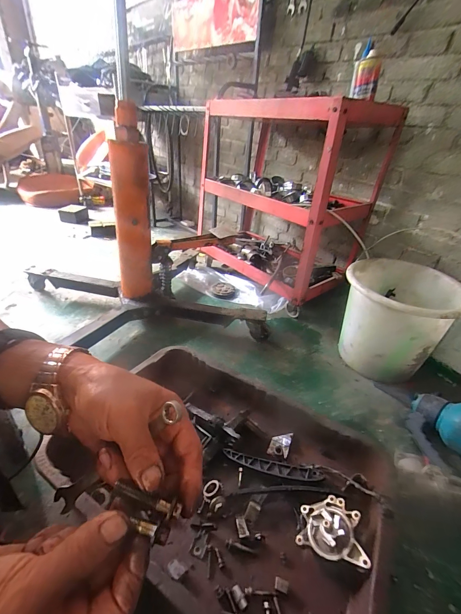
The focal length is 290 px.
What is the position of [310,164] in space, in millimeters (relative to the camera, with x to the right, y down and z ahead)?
(368, -661, 1320)

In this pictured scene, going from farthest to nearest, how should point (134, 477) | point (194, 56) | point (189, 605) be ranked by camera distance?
point (194, 56)
point (189, 605)
point (134, 477)

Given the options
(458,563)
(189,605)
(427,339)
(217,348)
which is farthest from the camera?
(217,348)

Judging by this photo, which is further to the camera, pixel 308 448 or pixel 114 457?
pixel 308 448

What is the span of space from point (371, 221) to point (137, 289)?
37.73 inches

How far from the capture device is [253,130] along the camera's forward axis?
4.897 feet

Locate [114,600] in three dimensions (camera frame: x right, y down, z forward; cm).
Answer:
(-7.0, 17.9, 17.3)

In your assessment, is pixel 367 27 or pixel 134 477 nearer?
pixel 134 477

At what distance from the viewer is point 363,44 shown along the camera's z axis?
102.9 centimetres

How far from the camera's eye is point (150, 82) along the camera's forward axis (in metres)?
1.737

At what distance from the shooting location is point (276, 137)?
4.634ft

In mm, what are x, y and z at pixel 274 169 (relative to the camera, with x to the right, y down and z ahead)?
(230, -721, 1495)

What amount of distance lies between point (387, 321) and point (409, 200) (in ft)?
1.758

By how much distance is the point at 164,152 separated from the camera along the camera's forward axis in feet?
7.168

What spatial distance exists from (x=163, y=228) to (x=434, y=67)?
156.8 centimetres

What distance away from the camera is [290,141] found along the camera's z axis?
1.362m

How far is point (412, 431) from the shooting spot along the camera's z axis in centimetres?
76.0

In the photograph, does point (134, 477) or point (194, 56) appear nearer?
point (134, 477)

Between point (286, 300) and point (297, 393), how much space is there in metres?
0.444

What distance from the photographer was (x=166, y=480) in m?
0.222

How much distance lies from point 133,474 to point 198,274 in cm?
128.3

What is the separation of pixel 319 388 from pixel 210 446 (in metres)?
0.392

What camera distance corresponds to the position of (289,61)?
136.5 cm
